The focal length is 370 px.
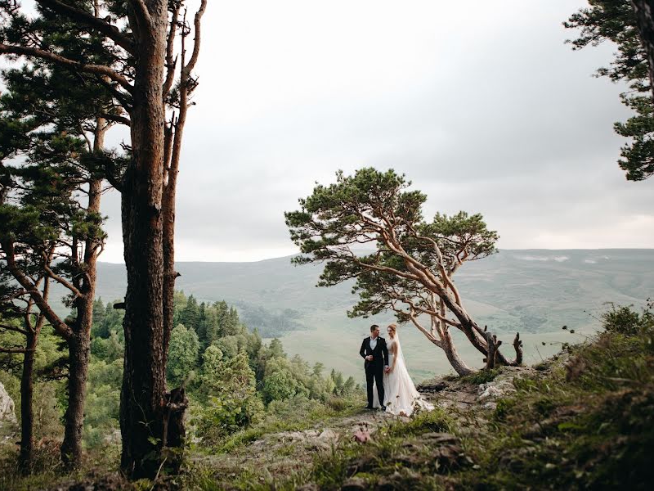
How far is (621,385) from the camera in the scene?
286cm

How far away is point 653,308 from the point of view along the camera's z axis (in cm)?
505

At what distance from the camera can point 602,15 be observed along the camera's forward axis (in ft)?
33.1

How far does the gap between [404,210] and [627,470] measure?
43.3 feet

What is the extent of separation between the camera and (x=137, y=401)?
4.38 m

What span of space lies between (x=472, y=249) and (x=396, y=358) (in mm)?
9055

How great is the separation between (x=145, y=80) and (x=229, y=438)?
26.3ft

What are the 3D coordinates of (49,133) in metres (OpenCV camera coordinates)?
(-7.41, -2.98, 9.63)

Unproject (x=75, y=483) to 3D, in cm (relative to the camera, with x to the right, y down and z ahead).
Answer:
(-286, 270, 412)

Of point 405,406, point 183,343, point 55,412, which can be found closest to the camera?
point 405,406

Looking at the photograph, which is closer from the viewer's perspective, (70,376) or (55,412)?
(70,376)

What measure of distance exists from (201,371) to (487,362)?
68.7m

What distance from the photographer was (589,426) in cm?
269

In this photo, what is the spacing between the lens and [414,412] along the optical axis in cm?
535

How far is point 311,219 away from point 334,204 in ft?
4.20

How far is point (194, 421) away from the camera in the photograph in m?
7.76

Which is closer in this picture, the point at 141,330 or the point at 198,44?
the point at 141,330

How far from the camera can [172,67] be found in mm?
6127

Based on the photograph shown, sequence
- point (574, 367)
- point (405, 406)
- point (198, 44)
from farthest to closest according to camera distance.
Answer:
1. point (405, 406)
2. point (198, 44)
3. point (574, 367)

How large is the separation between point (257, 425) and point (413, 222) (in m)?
10.1

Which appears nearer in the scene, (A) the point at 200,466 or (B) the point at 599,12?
(A) the point at 200,466

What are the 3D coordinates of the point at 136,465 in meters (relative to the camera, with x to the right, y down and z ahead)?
(-2.25, 2.59, 4.29)

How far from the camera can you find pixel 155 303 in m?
4.64
